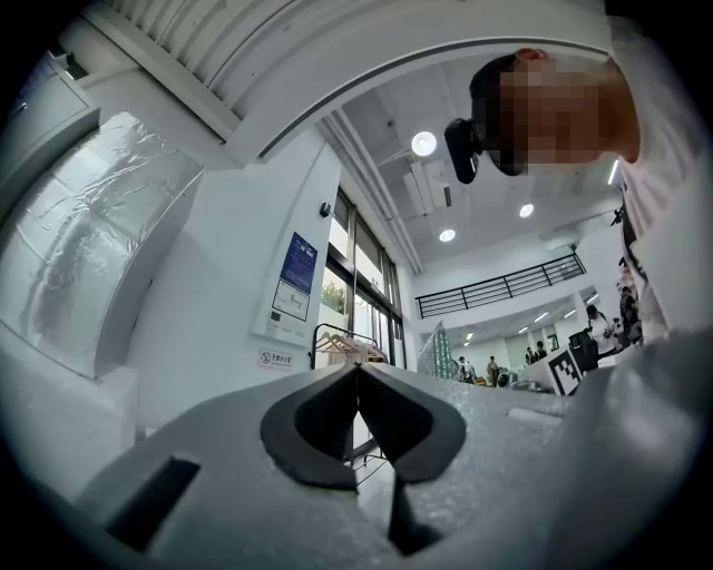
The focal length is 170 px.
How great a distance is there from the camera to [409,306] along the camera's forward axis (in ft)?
16.476

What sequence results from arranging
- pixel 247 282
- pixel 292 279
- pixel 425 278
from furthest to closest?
pixel 425 278
pixel 292 279
pixel 247 282

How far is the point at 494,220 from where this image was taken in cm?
508.3

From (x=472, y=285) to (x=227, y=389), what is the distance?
21.929 feet

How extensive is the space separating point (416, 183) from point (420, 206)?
0.824m

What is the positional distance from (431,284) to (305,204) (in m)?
5.707

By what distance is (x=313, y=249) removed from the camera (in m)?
1.480

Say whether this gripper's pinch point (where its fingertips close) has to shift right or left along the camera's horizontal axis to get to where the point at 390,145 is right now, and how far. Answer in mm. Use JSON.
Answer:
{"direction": "right", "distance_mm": 830}

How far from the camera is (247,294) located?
0.880 metres

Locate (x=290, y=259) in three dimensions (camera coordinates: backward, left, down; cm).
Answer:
(-120.0, 49.5, -16.3)

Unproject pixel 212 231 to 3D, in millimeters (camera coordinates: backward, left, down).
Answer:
(-738, 794, -280)

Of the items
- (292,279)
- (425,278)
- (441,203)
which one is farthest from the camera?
(425,278)

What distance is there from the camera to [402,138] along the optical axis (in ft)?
10.823

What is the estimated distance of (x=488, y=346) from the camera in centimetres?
622.0

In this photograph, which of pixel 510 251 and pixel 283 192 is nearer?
pixel 283 192

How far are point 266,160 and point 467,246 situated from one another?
23.412ft

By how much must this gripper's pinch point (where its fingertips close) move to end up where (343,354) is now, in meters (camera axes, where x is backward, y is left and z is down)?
(-1.350, 0.126, 0.613)

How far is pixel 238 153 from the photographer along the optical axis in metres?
0.849

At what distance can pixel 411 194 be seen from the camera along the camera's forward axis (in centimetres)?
426.1

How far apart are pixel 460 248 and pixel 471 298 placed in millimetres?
2141

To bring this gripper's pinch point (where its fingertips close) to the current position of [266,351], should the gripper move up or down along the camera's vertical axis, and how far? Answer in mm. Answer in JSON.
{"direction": "down", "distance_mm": 360}

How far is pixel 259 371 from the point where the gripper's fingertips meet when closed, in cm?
99.7

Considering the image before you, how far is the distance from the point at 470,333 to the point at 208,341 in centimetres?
740.0

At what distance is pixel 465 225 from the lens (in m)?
5.296

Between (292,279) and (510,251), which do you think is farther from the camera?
(510,251)

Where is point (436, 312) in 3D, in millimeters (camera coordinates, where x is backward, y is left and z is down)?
(-5601, -2824, 1086)

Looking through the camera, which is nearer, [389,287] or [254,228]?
[254,228]
